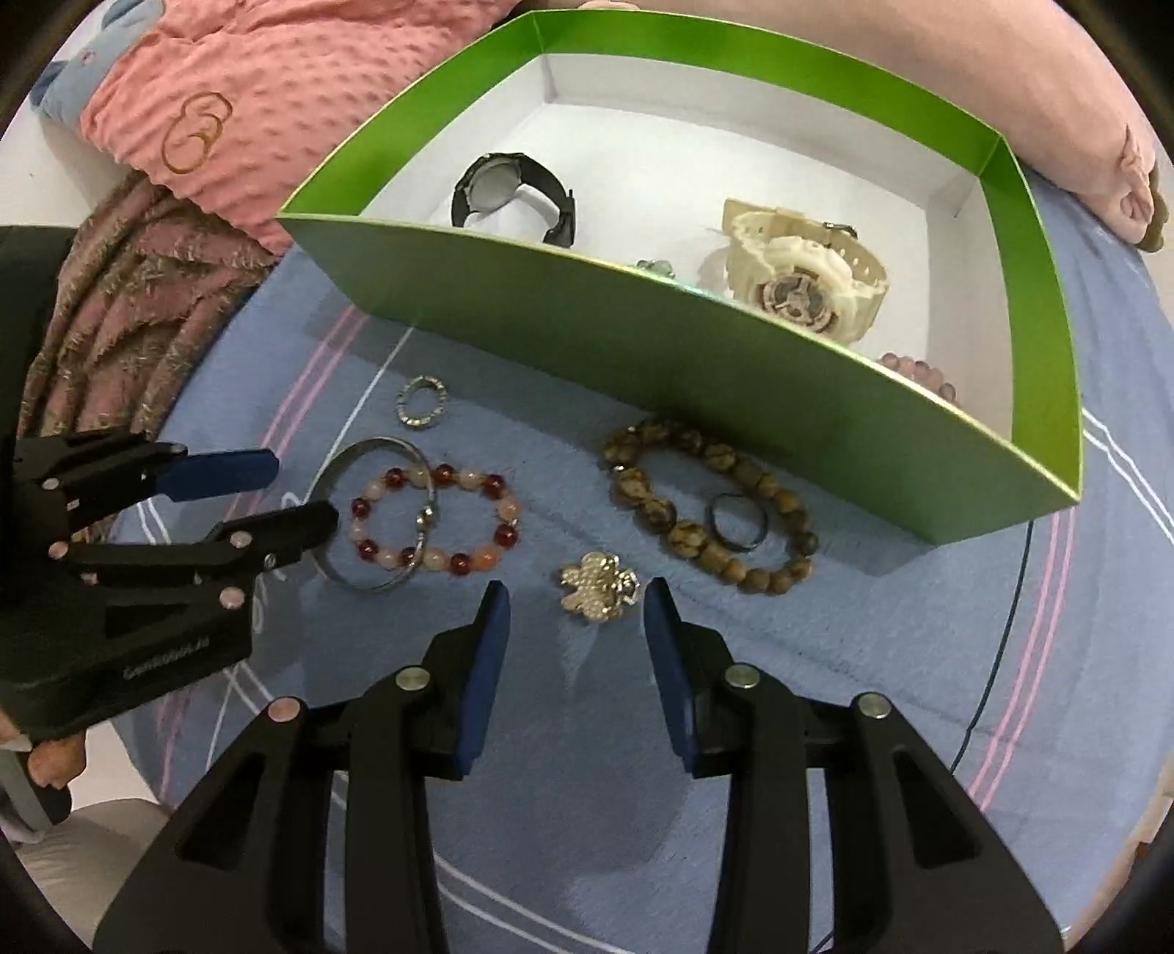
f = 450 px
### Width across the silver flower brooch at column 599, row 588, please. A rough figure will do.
Roughly 1 in

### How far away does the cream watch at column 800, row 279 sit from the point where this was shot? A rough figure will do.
Roughly 5 in

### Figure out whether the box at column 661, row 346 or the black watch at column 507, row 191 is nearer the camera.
The box

